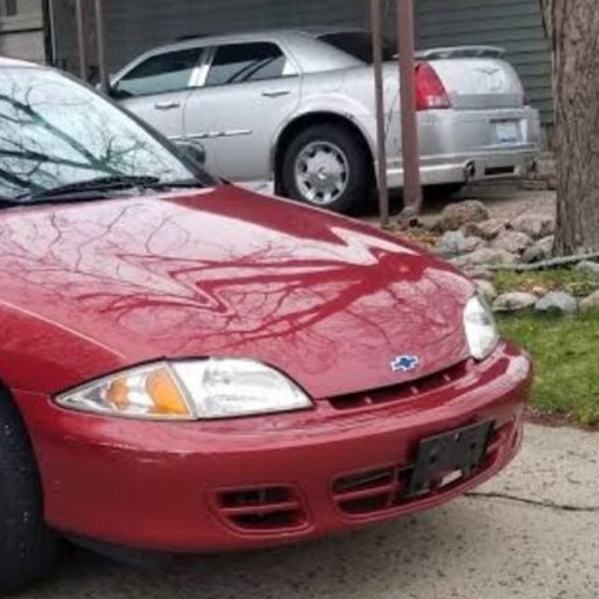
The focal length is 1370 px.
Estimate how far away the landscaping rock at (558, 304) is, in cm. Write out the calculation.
Edges: (533, 306), (578, 305)
Real size ≈ 21.1 cm
Size in the image = √((578 − 533)² + (306 − 305)²) = 45 px
Depth = focal length × real size ÷ size in the image = 1370 × 21.1 ÷ 45 = 642.4 cm
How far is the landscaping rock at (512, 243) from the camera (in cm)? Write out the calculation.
Edges: (494, 237), (530, 245)
Real size ≈ 21.6 cm
Size in the image = √((530 − 494)² + (245 − 237)²) = 37 px
Depth = focal length × real size ÷ size in the image = 1370 × 21.6 ÷ 37 = 799.8 cm
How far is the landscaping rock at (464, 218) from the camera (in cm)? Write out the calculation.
Edges: (431, 227), (487, 209)
Real size ≈ 40.3 cm
Size in the image = √((487 − 431)² + (227 − 209)²) = 59 px
Depth = focal length × real size ÷ size in the image = 1370 × 40.3 ÷ 59 = 935.8 cm
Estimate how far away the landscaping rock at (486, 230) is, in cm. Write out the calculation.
Edges: (466, 233), (506, 222)
Real size ≈ 26.4 cm
Size in the image = √((506 − 466)² + (233 − 222)²) = 41 px
Depth = focal length × real size ÷ size in the image = 1370 × 26.4 ÷ 41 = 882.1 cm
